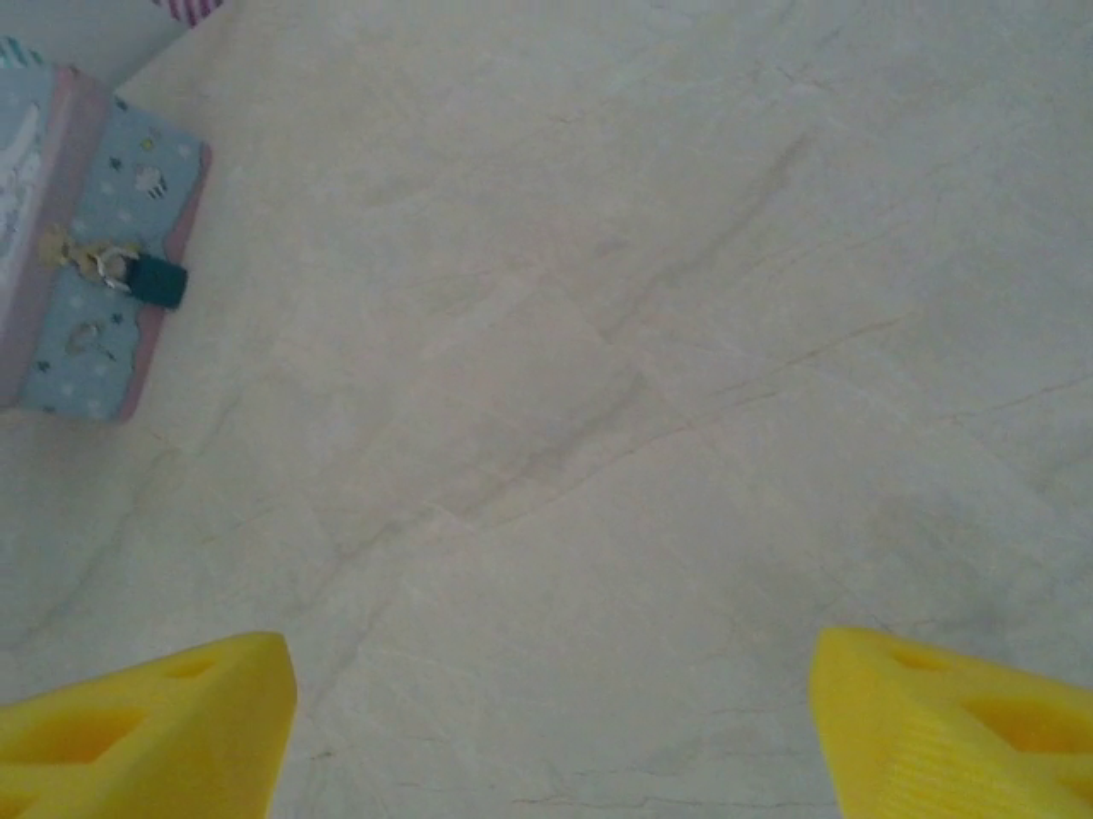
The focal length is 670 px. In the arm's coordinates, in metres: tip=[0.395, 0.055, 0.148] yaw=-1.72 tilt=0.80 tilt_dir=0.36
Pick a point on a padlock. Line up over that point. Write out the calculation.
Padlock: pixel (156, 278)
Going straight down, the gripper lands at: (744, 605)
Gap right in the picture ~ -0.297 m
Gap up in the picture ~ 0.168 m
Picture right, in the arm's axes = (cos(yaw), sin(yaw)) = (cos(-1.72), sin(-1.72)) = (-0.149, -0.989)
Picture up, in the arm's axes = (-sin(yaw), cos(yaw)) = (0.989, -0.149)
Move = gap right * picture right + gap up * picture up = -0.297 * (-0.149, -0.989) + 0.168 * (0.989, -0.149) = (0.210, 0.269) m
Goal = tip + move = (0.395, 0.055) + (0.210, 0.269) = (0.605, 0.324) m
Distance to move = sqrt(0.210**2 + 0.269**2) = 0.341 m
Lined up before moving (within 0.02 m)? 0.341 >= 0.02, so no
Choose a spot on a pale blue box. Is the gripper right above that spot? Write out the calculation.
Pale blue box: pixel (77, 326)
Going straight down, the gripper lands at: (744, 605)
Gap right in the picture ~ -0.323 m
Gap up in the picture ~ 0.138 m
Picture right, in the arm's axes = (cos(yaw), sin(yaw)) = (cos(-1.72), sin(-1.72)) = (-0.149, -0.989)
Picture up, in the arm's axes = (-sin(yaw), cos(yaw)) = (0.989, -0.149)
Move = gap right * picture right + gap up * picture up = -0.323 * (-0.149, -0.989) + 0.138 * (0.989, -0.149) = (0.185, 0.299) m
Goal = tip + move = (0.395, 0.055) + (0.185, 0.299) = (0.580, 0.354) m
Distance to move = sqrt(0.185**2 + 0.299**2) = 0.352 m
Lined up (within 0.02 m)? 0.352 >= 0.02, so no
